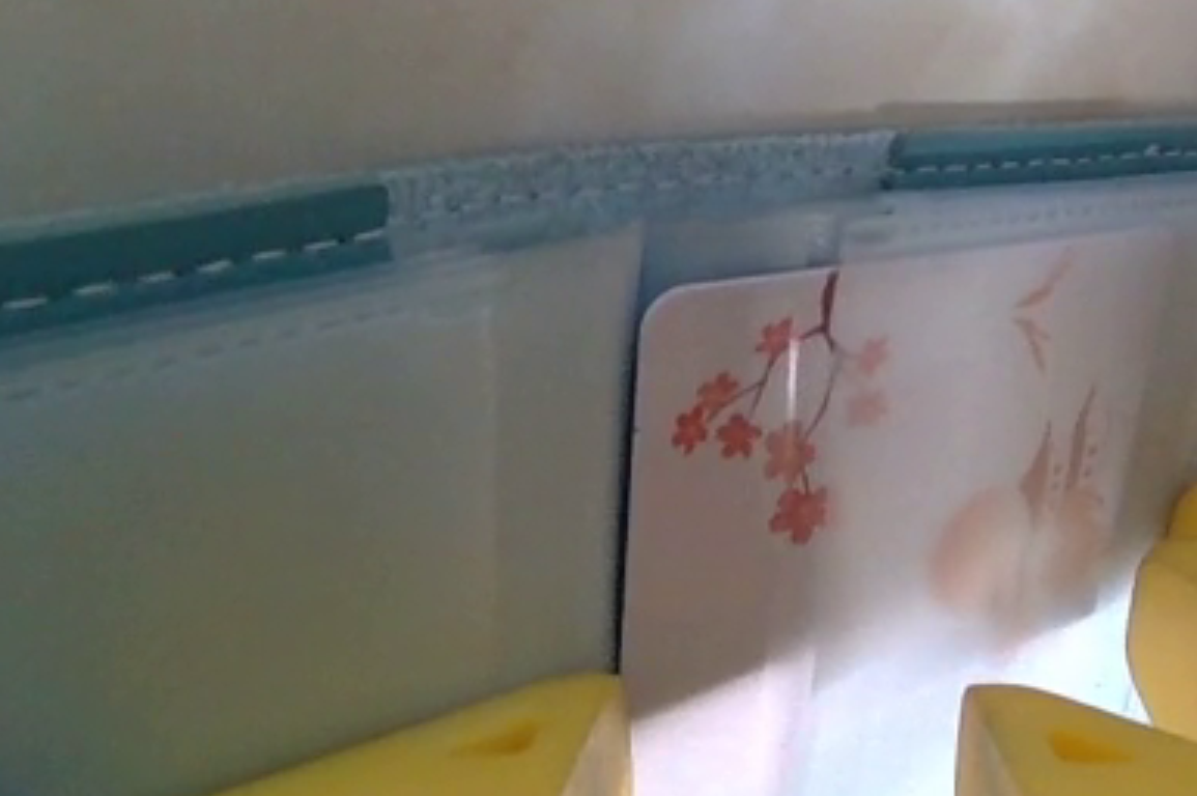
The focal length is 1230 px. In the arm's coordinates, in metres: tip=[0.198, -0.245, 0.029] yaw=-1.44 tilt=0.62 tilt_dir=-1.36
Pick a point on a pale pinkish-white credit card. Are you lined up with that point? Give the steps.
Pale pinkish-white credit card: at (868, 436)
Where the gripper would land, going straight down: (738, 682)
Error right in the image ≈ 0.014 m
Error up in the image ≈ 0.018 m
Image right, in the arm's axes = (cos(yaw), sin(yaw)) = (cos(-1.44), sin(-1.44)) = (0.130, -0.991)
Image up, in the arm's axes = (-sin(yaw), cos(yaw)) = (0.991, 0.130)
Move = error right × image right + error up × image up = 0.014 × (0.130, -0.991) + 0.018 × (0.991, 0.130) = (0.020, -0.012) m
Target = tip + move = (0.198, -0.245) + (0.020, -0.012) = (0.218, -0.257) m
Distance to move = √(0.020² + (-0.012)²) = 0.023 m
Lined up (within 0.02 m)? 0.023 ≥ 0.02, so no
